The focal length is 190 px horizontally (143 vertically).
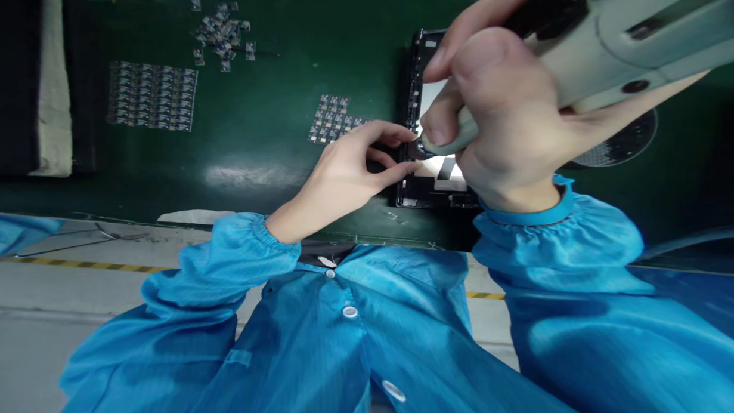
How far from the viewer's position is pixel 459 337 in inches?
10.21

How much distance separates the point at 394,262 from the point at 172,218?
39.0 cm

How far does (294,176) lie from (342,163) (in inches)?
3.53

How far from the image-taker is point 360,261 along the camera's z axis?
369 millimetres

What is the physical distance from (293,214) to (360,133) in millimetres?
113

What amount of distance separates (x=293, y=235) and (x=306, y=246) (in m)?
0.248

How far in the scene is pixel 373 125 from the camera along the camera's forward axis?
0.561 feet

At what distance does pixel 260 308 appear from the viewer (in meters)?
0.266

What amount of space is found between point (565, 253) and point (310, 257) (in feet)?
1.145

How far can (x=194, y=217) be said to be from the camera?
0.198 m

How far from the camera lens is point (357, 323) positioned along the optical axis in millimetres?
239

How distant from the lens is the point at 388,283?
0.354m

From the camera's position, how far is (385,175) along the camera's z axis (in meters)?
0.191

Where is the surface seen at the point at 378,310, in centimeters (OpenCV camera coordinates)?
(1.5, 20.4, 28.9)

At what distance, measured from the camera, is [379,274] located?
0.359 meters

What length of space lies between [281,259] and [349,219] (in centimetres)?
10.4

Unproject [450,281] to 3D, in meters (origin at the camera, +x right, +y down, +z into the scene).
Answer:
(0.158, 0.194, 0.412)

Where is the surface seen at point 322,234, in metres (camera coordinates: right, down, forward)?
(-0.059, 0.049, 0.238)
